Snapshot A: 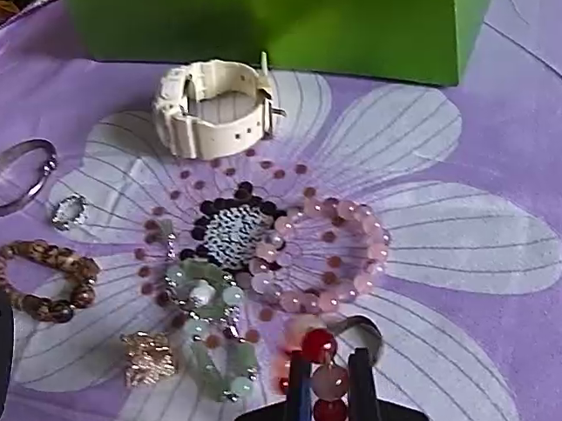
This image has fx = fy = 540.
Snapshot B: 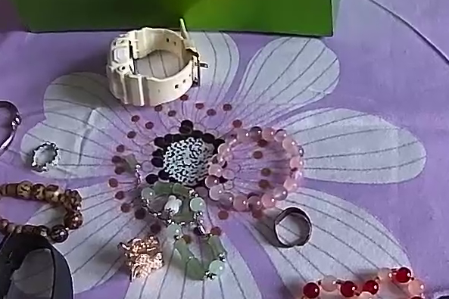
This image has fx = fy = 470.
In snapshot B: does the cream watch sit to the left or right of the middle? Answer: left
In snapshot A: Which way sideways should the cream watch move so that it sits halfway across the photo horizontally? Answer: right
